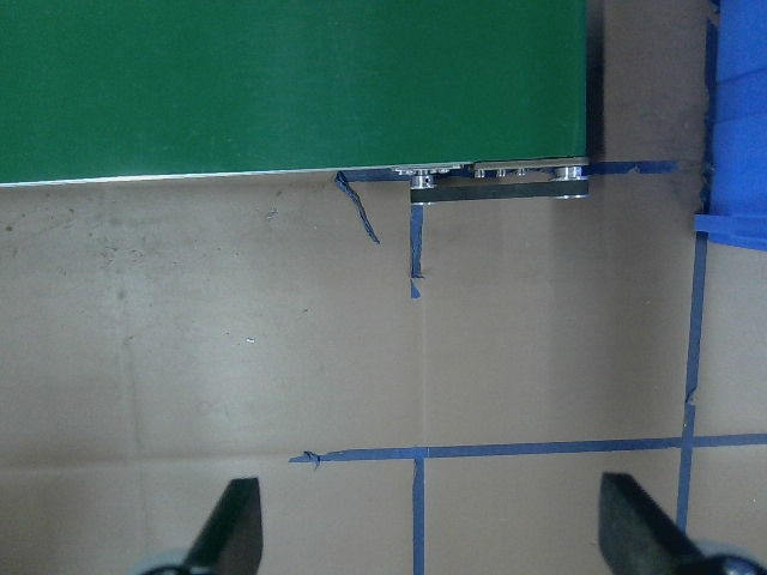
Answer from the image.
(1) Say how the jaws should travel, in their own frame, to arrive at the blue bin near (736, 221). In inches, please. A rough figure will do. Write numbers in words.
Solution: Right: ten inches, up: three inches, forward: ten inches.
